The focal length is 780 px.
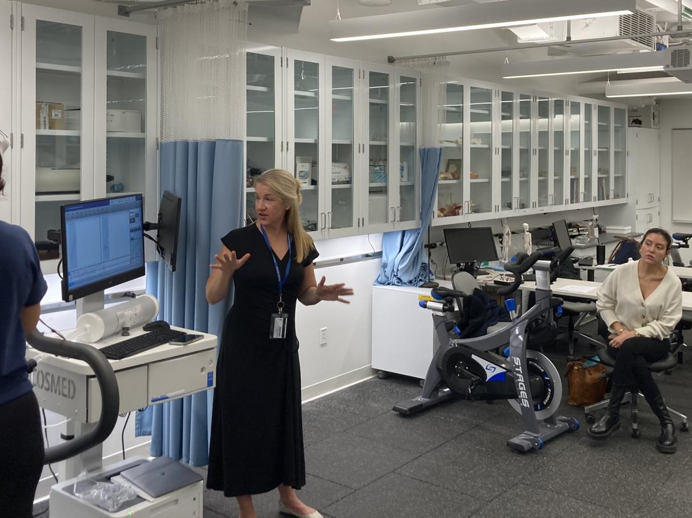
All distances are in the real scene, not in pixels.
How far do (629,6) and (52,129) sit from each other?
2722mm

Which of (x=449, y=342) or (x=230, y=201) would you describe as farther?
(x=449, y=342)

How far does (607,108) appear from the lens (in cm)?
866

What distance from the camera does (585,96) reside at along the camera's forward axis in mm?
8568

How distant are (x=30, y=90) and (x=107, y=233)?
0.75 metres

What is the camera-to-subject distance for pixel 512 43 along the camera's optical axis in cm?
688

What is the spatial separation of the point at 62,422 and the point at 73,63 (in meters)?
1.68

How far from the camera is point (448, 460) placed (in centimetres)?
416

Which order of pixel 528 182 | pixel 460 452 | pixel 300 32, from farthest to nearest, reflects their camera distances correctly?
pixel 528 182 > pixel 300 32 > pixel 460 452

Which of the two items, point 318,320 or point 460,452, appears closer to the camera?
point 460,452

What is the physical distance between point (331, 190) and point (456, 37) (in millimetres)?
2076

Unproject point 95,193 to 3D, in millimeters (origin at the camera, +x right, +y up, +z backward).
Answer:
(-1162, 306, -3686)

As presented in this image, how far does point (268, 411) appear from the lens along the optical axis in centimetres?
322

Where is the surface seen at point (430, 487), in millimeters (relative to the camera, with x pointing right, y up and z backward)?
(415, -1123, -3821)

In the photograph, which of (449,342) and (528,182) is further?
(528,182)

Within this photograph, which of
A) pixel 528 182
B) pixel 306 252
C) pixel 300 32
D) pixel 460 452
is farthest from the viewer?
pixel 528 182

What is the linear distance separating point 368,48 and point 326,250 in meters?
1.47

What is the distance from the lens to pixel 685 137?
968 centimetres

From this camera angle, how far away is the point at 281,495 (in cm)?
345

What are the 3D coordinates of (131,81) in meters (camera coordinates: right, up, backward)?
(-1.04, 0.86, -3.84)

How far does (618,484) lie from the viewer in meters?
3.83

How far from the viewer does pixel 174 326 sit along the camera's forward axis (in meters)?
3.78

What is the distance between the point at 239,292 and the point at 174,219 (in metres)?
0.61
